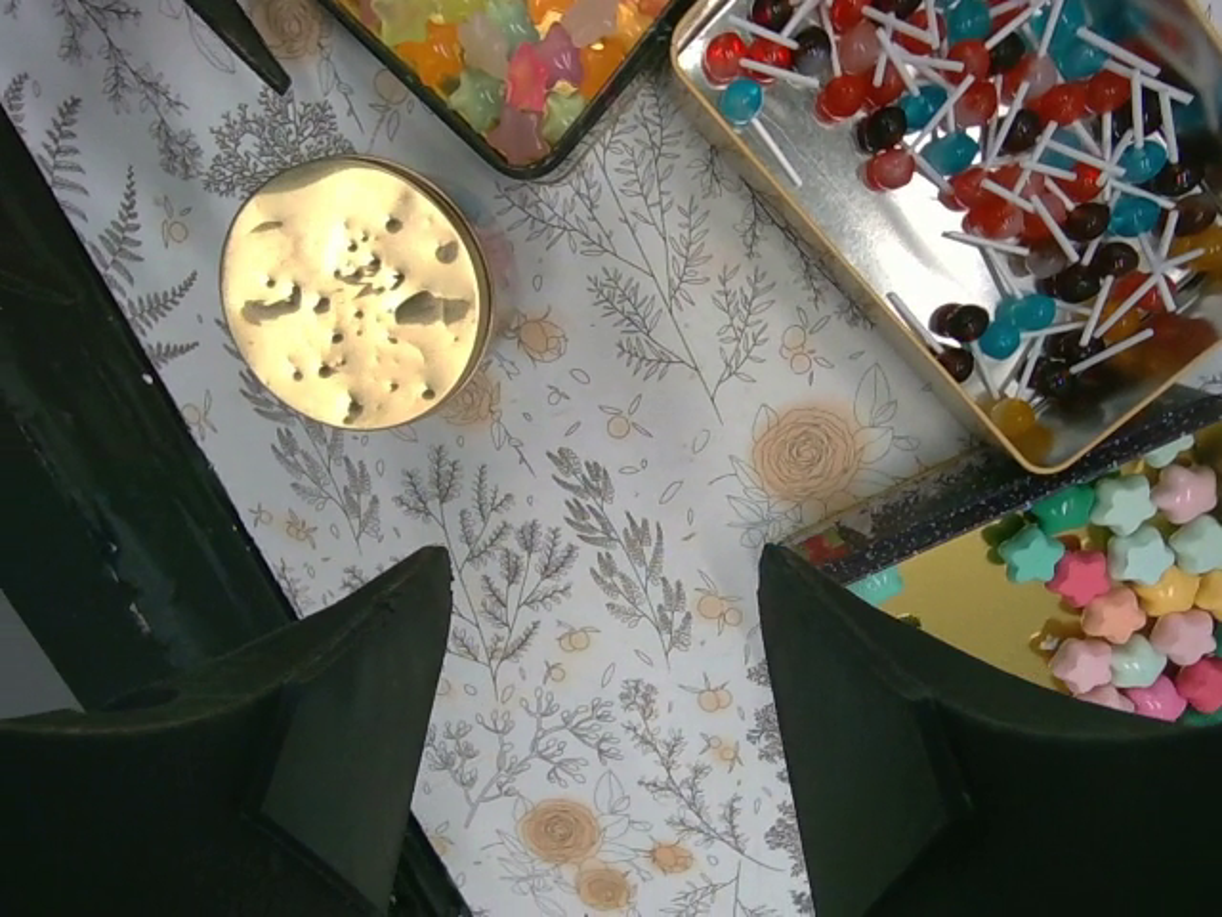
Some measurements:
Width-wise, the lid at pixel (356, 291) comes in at 8.3 centimeters.
